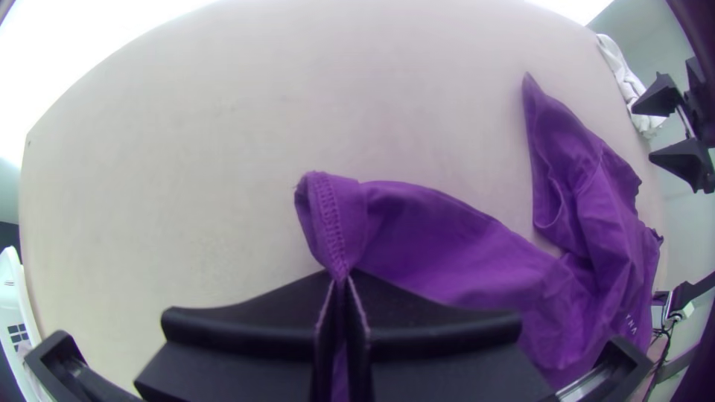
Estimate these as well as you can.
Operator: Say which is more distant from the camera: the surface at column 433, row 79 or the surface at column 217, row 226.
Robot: the surface at column 433, row 79
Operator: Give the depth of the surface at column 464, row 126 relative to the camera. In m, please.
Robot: 0.16 m
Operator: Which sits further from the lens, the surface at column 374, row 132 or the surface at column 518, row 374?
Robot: the surface at column 374, row 132
